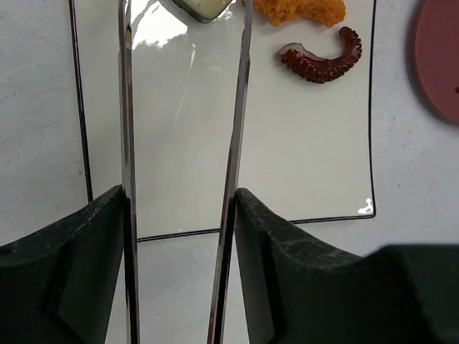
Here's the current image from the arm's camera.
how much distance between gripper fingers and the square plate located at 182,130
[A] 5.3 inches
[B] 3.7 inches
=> [B] 3.7 inches
